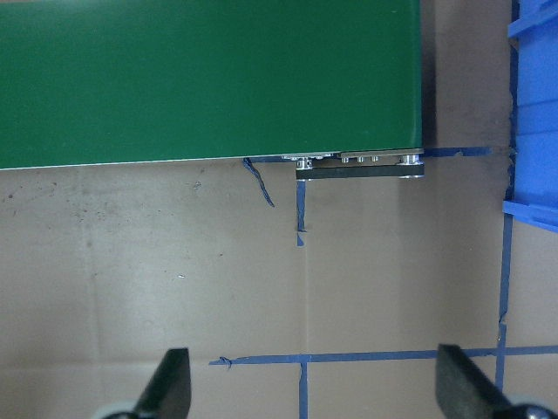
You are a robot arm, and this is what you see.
Is the blue bin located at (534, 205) further left than the gripper is? Yes or no?
Answer: No.
up or down in the picture so the gripper points at the blue bin
Answer: Up.
In the approach direction, what's the distance between the fingertips and the blue bin? Round it.
Answer: 25 cm.
